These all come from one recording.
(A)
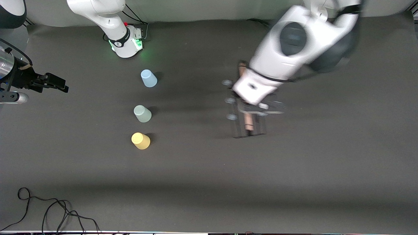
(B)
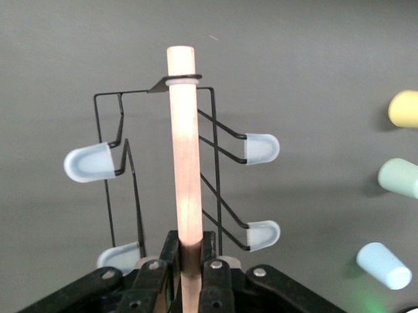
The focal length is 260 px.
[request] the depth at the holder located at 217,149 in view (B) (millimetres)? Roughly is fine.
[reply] 510
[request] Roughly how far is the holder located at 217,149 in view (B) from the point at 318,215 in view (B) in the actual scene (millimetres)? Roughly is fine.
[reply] 276
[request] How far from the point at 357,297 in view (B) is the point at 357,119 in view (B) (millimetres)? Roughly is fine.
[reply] 455
